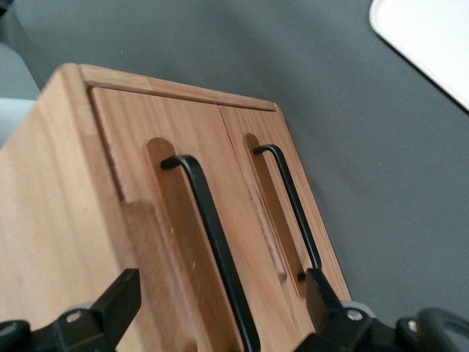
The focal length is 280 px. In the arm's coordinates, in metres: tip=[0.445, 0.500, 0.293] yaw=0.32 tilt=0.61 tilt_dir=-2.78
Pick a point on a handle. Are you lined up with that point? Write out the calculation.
Handle: at (233, 287)
Spot straight below the gripper: (354, 184)
Gap right in the image ~ -0.010 m
Gap up in the image ~ -0.025 m
Image right, in the arm's axes = (cos(yaw), sin(yaw)) = (cos(0.32), sin(0.32)) = (0.949, 0.315)
Image up, in the arm's axes = (-sin(yaw), cos(yaw)) = (-0.315, 0.949)
Move = gap right * image right + gap up * image up = -0.010 * (0.949, 0.315) + (-0.025) * (-0.315, 0.949) = (-0.002, -0.027) m
Target = tip + move = (0.445, 0.500) + (-0.002, -0.027) = (0.443, 0.473) m
Distance to move = sqrt((-0.002)**2 + (-0.027)**2) = 0.027 m
Lined up (within 0.02 m)? 0.027 >= 0.02, so no
